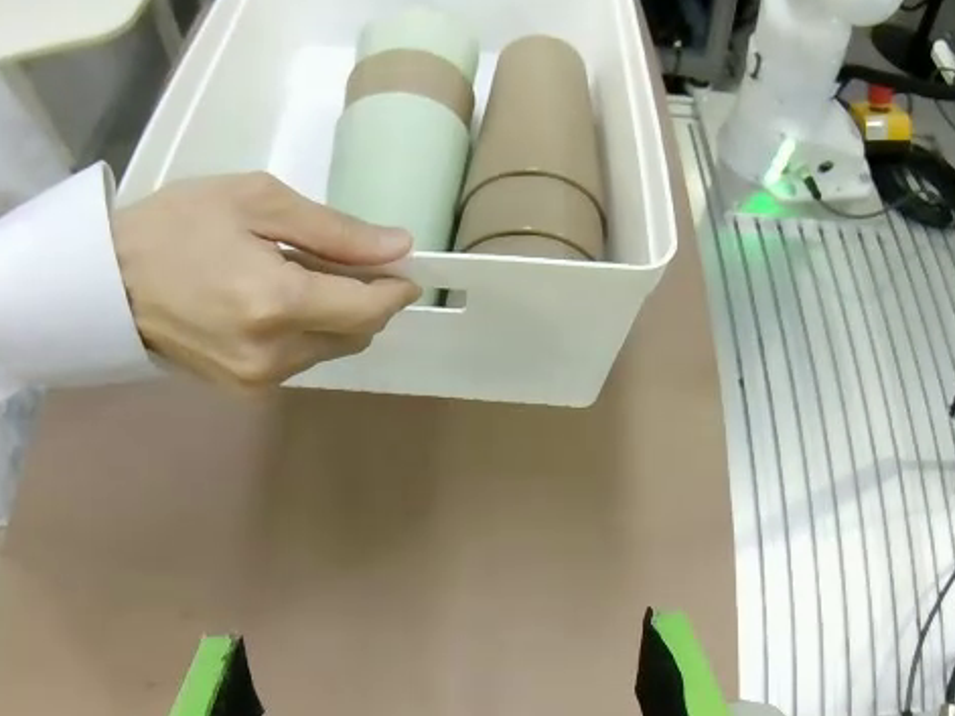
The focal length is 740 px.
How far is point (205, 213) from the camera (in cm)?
27.1
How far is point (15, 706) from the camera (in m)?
0.520
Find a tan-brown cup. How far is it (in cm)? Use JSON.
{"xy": [520, 203], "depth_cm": 35.7}
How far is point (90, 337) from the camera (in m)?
0.275
